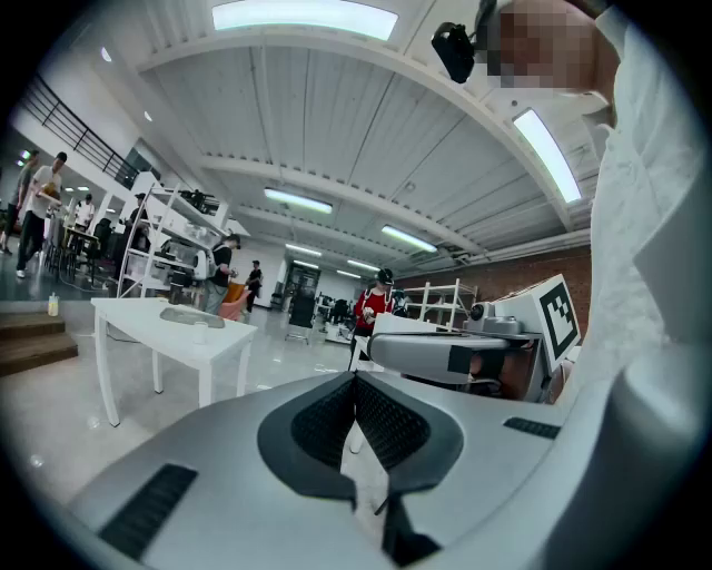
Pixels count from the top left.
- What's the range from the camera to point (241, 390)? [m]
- 0.92m.
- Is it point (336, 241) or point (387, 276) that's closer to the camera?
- Point (387, 276).
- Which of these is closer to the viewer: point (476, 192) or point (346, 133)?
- Point (346, 133).
